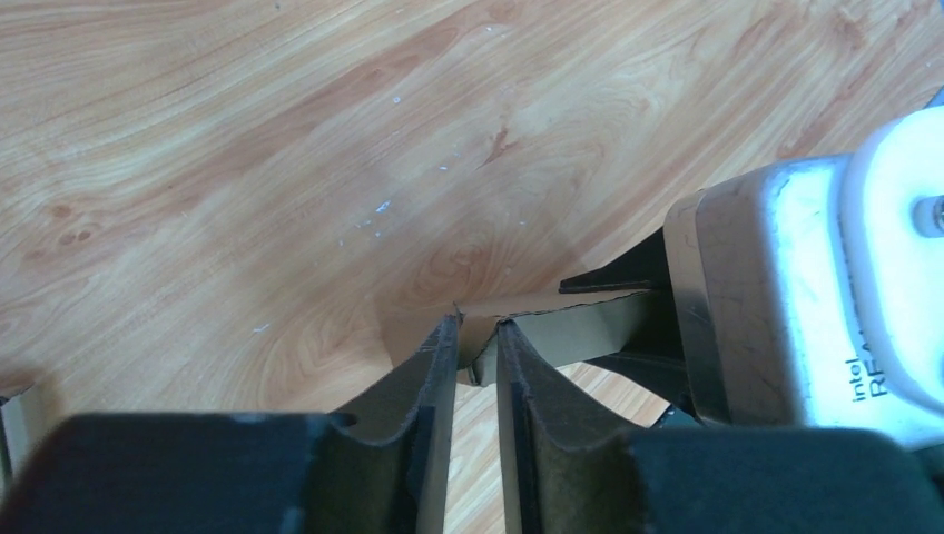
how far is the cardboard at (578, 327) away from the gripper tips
I estimate 1.8 inches.
